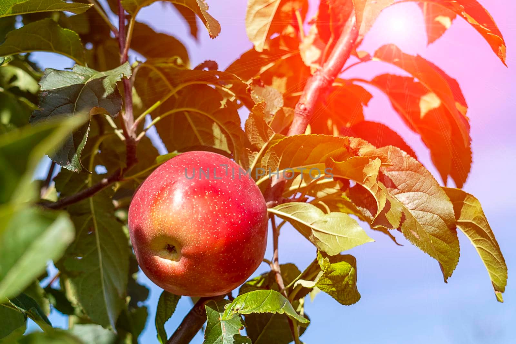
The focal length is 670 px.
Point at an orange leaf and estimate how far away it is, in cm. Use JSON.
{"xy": [430, 124], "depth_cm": 42.5}
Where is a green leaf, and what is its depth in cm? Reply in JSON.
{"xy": [96, 256], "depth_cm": 42.2}
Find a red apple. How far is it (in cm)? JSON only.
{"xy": [198, 225], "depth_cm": 31.9}
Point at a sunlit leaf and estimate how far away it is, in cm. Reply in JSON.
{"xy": [421, 208], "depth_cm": 34.4}
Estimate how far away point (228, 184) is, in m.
0.334
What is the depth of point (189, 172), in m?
0.337
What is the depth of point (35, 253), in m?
0.203
